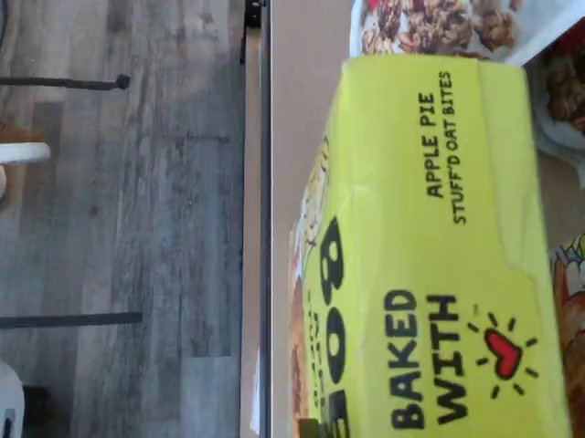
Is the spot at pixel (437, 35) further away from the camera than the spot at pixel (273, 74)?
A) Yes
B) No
B
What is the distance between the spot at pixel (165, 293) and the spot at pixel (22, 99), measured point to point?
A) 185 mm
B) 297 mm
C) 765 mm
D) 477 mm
D
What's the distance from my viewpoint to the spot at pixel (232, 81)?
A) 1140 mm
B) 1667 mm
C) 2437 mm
A
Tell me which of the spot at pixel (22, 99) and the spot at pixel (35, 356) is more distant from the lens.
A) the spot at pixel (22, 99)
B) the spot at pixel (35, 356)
A
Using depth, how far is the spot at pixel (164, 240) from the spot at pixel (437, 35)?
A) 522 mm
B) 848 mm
B
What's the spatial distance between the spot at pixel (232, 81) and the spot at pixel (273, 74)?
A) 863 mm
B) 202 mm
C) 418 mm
A
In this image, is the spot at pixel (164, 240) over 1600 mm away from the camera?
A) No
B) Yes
A
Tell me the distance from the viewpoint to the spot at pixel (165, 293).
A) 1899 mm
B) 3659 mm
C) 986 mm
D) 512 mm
C
